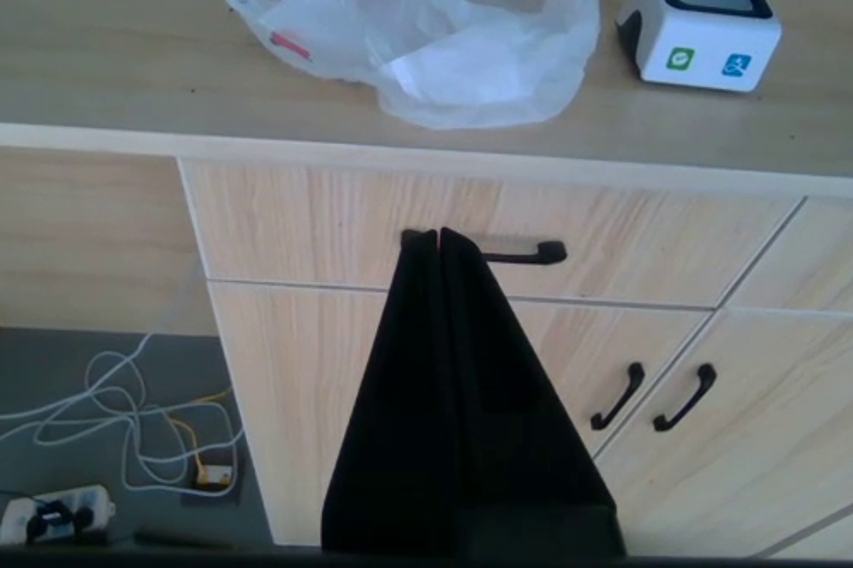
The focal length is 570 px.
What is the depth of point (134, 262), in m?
1.142
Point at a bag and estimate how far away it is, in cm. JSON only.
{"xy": [418, 23], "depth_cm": 29.2}
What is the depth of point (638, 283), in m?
0.478
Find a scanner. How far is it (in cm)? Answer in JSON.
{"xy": [704, 23], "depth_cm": 42.7}
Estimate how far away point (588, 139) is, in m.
0.397
